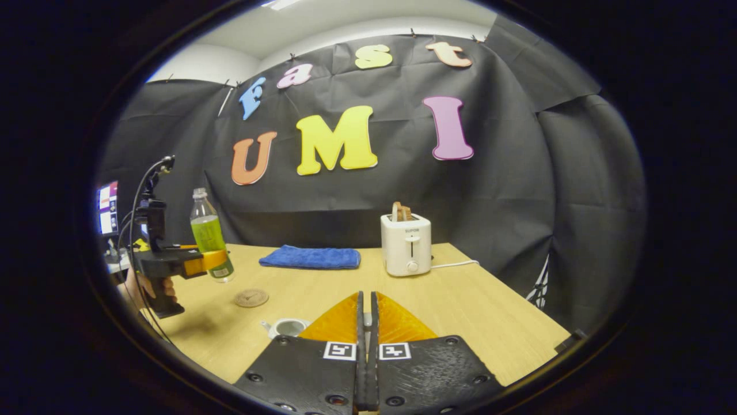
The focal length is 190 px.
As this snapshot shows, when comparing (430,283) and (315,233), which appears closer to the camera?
(430,283)

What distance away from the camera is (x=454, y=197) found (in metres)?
0.670

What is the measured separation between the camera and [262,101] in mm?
819

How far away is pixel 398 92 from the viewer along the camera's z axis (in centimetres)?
62.7

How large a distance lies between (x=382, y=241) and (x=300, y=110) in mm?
839

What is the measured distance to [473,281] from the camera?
16.21 inches

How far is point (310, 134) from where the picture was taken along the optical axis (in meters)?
0.771

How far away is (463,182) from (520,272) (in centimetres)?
52.3

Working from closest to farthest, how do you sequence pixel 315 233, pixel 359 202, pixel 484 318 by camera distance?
pixel 484 318 < pixel 359 202 < pixel 315 233

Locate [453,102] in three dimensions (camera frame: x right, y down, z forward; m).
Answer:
(0.349, -0.549, 0.539)

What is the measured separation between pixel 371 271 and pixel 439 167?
0.486 m

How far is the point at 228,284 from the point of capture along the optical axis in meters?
0.437

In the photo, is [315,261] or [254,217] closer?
[315,261]

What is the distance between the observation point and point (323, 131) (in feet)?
2.467

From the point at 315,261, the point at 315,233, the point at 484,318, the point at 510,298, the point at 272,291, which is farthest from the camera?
the point at 315,233

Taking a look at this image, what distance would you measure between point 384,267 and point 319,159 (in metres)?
0.585

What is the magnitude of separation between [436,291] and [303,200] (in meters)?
0.684

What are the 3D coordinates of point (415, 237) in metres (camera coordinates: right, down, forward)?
(0.130, 0.033, 0.477)

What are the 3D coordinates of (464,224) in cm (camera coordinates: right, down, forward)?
(39.9, -0.6, 68.9)

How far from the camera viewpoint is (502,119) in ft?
1.644

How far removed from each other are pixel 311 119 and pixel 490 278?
1.007m

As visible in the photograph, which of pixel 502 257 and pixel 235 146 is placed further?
pixel 235 146

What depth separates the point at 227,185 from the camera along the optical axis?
3.077 ft
